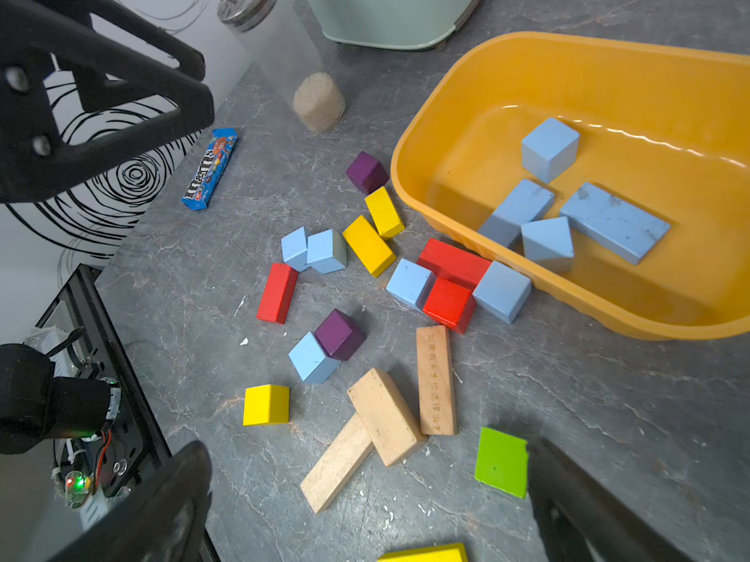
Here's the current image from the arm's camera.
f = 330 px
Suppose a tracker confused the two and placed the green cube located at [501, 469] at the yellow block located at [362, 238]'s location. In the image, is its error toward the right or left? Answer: Left.
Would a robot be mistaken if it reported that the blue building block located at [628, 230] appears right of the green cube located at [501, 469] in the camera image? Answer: No.
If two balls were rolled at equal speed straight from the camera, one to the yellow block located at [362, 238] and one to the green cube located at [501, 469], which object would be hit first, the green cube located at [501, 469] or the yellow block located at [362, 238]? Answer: The green cube.
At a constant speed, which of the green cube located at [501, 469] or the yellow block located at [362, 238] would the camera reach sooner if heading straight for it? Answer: The green cube.
